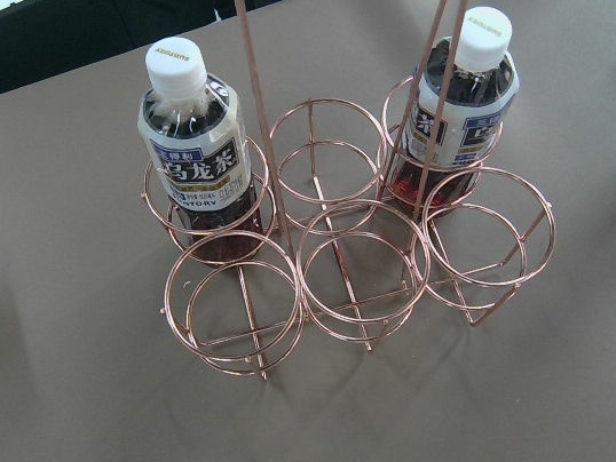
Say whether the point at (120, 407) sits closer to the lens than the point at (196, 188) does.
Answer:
No
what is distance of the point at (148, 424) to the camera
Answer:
41.9 cm
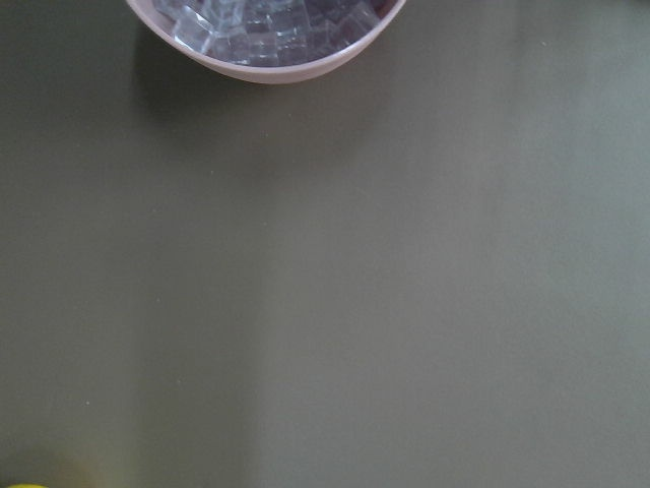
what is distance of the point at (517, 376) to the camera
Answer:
37.1 cm
